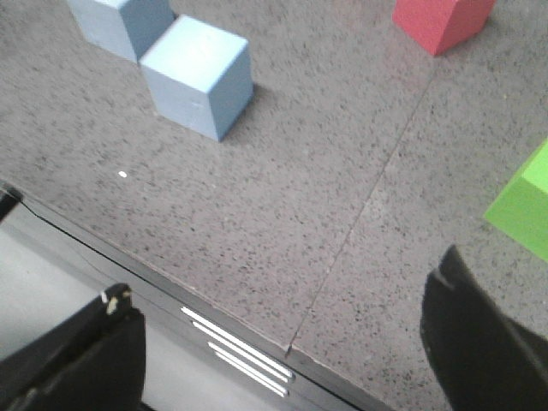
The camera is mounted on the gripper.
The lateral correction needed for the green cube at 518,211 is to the right.
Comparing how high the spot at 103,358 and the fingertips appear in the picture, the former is lower.
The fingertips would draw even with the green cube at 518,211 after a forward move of 16.8 cm.
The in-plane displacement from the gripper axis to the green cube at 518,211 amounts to 16.2 cm right and 4.0 cm down.
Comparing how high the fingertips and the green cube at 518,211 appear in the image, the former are lower.
